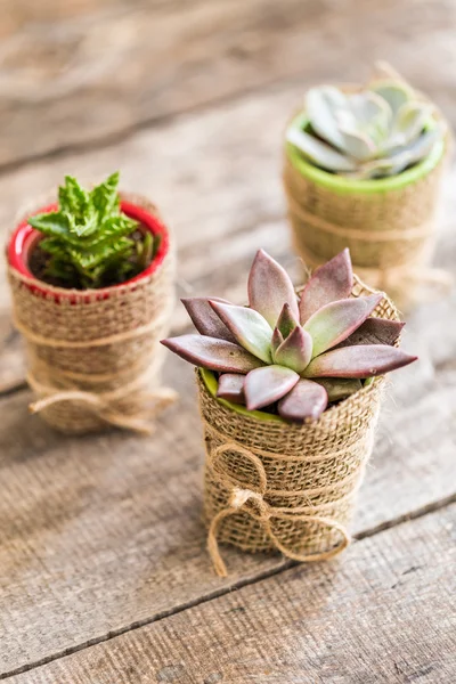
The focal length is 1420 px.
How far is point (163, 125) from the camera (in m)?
0.76
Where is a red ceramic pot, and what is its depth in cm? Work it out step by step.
Position in the image: (33, 236)
Endpoints: (9, 261), (169, 239)
Span in pixels = √((169 − 9)² + (261 − 239)²) = 162 px
Actual span ≈ 6.6 cm
Depth = focal length × actual span ÷ span in pixels = 1420 × 6.6 ÷ 162 = 57.9 cm
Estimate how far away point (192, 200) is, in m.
0.72
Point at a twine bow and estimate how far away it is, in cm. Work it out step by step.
Position in the image: (108, 404)
Endpoints: (30, 385), (172, 402)
Span in pixels = √((172 − 30)² + (402 − 385)²) = 143 px
Actual span ≈ 6.1 cm
Depth = focal length × actual span ÷ span in pixels = 1420 × 6.1 ÷ 143 = 60.6 cm
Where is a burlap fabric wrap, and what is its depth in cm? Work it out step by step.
Position in the image: (287, 473)
Endpoints: (210, 553), (397, 314)
Span in pixels = √((397 − 210)² + (553 − 314)²) = 303 px
Actual span ≈ 11.3 cm
Depth = focal length × actual span ÷ span in pixels = 1420 × 11.3 ÷ 303 = 53.0 cm
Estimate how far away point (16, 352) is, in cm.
64.4
